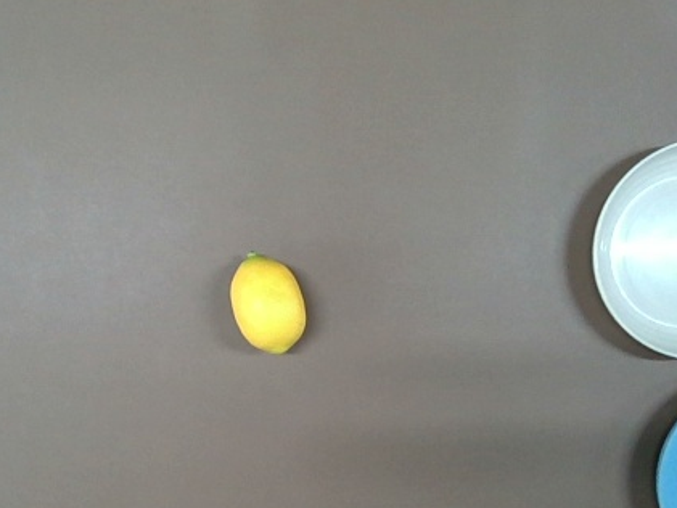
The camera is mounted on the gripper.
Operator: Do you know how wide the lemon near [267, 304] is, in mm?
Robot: Roughly 61 mm.
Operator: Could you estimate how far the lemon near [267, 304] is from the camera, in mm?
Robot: The lemon near [267, 304] sits about 530 mm away.
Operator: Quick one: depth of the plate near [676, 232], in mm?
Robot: I'd estimate 563 mm.
